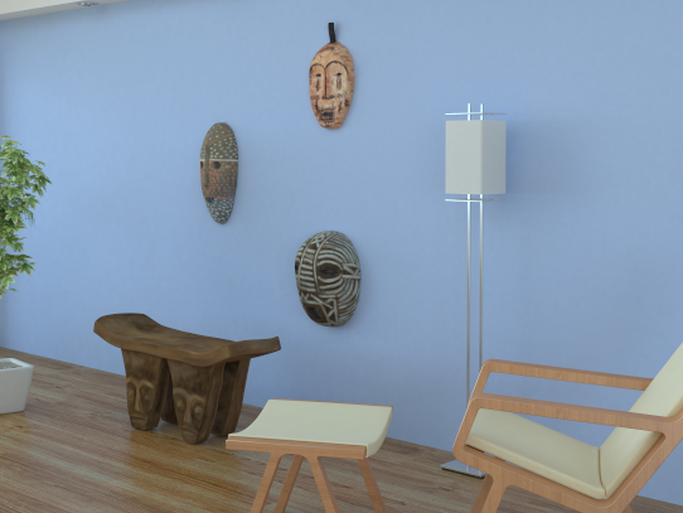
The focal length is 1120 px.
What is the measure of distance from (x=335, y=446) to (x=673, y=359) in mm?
1136

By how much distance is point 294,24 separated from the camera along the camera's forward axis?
5493 mm

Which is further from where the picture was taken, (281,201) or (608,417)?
(281,201)

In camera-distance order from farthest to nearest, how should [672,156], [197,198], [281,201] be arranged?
[197,198] → [281,201] → [672,156]

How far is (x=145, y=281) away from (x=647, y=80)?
10.4 ft

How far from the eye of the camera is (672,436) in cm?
328

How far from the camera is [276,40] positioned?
5581 mm

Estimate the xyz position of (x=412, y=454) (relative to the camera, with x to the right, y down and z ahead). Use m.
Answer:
(0.30, 0.86, 5.01)

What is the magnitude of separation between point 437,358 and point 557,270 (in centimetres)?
73

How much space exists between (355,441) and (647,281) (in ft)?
4.83

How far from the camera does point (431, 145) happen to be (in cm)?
501

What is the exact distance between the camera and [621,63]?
4.40 m

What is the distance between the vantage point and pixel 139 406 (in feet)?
17.4

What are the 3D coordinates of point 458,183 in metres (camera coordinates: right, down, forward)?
(0.47, -0.30, 4.63)

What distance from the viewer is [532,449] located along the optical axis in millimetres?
3647

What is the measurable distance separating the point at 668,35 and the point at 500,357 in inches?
58.5

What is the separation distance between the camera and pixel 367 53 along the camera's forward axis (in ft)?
17.1

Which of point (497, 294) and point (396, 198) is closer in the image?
point (497, 294)

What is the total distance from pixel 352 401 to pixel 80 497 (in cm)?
157

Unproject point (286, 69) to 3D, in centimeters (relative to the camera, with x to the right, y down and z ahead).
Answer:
(-27, -93, 555)

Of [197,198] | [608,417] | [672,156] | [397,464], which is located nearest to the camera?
[608,417]

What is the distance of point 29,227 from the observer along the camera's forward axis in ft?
23.4

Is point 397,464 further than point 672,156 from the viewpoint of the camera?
Yes
